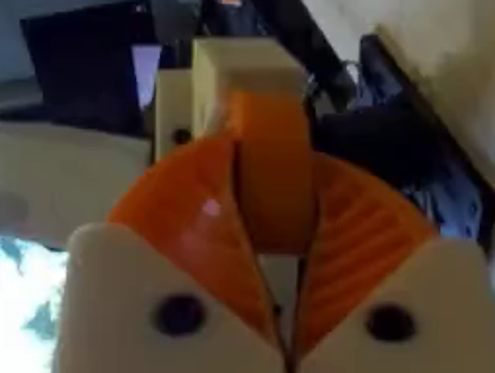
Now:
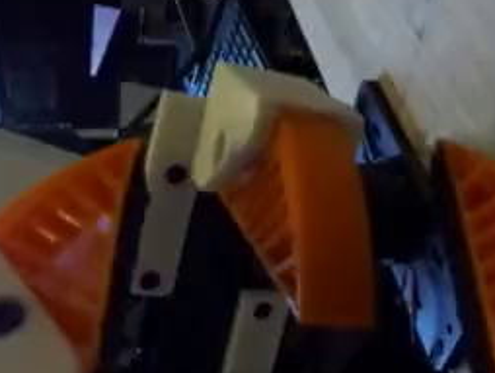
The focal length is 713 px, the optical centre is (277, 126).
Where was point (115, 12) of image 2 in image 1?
[156, 50]
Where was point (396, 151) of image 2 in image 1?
[398, 89]
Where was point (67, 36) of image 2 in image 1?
[112, 79]
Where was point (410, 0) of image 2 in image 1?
out of view
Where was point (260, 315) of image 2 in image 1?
hidden
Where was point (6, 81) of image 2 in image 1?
hidden
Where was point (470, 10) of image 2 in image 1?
out of view
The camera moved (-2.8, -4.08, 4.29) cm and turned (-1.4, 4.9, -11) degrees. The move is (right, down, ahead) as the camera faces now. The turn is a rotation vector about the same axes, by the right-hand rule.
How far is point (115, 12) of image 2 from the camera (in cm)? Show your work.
Match in image 1: (156, 50)
Lens distortion: small
Without the rotation = (156, 50) rotated by (1.4, -4.9, 11) degrees = (111, 3)
Disparity in y = 3 - 12 = -9 px, too small to triangulate
Depth: about 204.6 cm
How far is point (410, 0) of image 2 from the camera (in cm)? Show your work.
Match in image 1: out of view, so can't triangulate
Depth: about 46.5 cm
